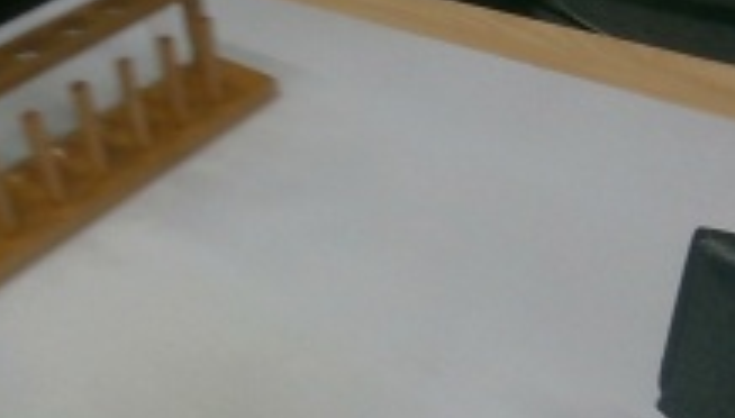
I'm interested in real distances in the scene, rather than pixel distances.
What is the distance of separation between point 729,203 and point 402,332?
0.18 metres

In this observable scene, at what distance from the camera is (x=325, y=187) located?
40.5 centimetres

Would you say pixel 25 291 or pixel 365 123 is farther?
pixel 365 123

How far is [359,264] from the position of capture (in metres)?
0.36

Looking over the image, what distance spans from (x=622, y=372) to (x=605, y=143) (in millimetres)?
159

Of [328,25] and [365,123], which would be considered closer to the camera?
[365,123]

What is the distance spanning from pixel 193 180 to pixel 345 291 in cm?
12.4

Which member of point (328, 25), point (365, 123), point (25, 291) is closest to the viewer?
point (25, 291)

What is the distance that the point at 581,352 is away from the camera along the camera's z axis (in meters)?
0.32

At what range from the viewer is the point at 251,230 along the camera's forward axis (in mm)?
378

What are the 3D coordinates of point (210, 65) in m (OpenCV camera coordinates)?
(-0.095, -0.087, 0.435)

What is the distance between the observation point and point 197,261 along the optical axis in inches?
14.18

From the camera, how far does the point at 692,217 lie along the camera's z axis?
1.256ft

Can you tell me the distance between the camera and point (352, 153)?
42.8 cm

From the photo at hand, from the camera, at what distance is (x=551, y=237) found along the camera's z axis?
0.37 metres

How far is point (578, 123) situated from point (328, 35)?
19.1 centimetres

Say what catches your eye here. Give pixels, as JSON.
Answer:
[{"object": "rack", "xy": [69, 129]}]

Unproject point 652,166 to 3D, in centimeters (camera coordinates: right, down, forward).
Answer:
(14.6, -2.2, 41.4)
